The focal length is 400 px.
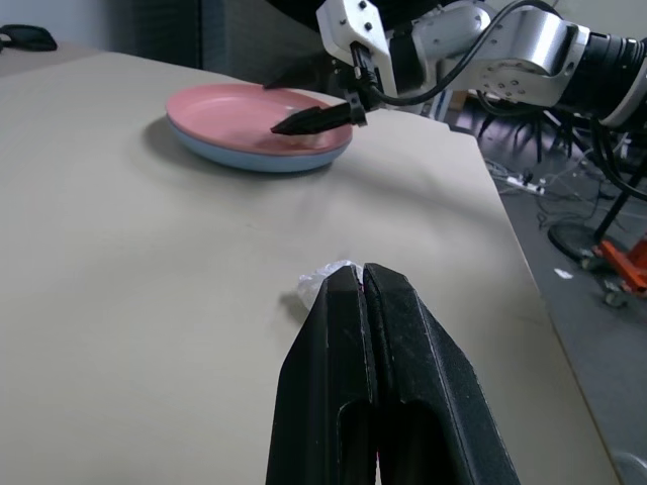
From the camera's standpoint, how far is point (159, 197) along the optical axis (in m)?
0.307

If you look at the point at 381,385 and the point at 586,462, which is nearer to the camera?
the point at 381,385

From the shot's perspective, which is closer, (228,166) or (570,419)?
(570,419)

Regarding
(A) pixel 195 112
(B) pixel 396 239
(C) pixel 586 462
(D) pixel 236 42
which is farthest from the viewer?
(D) pixel 236 42

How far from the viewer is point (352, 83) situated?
12.37 inches

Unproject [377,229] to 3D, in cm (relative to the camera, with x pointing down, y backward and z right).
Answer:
(-1.2, -33.0, 4.4)

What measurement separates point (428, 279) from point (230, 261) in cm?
14.0

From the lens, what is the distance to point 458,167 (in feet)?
1.557

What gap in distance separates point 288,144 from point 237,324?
0.786 ft

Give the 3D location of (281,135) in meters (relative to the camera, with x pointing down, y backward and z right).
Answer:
(-0.116, -0.423, -0.045)

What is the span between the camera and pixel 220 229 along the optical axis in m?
0.287

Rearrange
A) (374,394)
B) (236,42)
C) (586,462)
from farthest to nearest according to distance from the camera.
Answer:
(236,42) > (586,462) > (374,394)

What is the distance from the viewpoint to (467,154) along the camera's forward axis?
51.5cm

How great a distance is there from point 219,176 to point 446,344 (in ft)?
1.022

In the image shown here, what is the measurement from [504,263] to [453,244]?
4.3 centimetres

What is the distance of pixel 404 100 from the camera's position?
0.310 m

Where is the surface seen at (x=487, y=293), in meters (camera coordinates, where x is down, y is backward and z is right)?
(0.036, -0.287, 0.119)

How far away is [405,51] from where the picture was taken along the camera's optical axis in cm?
30.2

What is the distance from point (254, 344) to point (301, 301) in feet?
0.139

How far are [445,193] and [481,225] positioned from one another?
0.198 feet

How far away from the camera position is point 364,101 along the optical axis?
32.1 centimetres

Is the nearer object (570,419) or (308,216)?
(570,419)

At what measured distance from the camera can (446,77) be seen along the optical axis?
0.989ft
